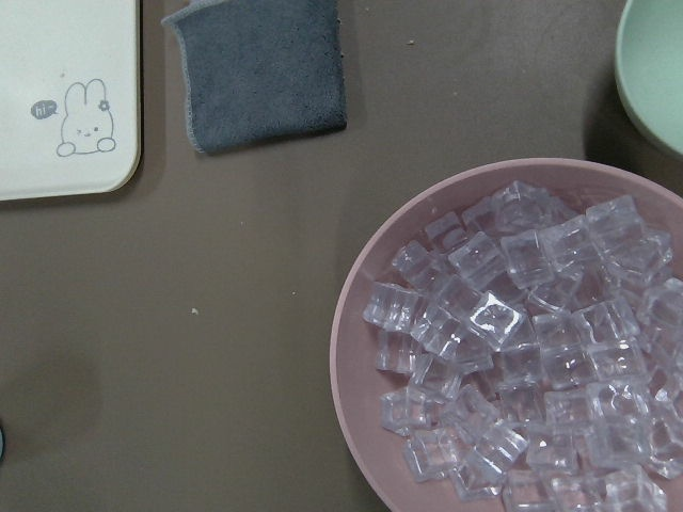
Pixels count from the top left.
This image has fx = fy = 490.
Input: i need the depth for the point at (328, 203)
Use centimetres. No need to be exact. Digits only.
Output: 36
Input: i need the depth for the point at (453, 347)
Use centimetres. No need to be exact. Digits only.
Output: 28
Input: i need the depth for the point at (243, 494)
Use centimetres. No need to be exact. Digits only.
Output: 37
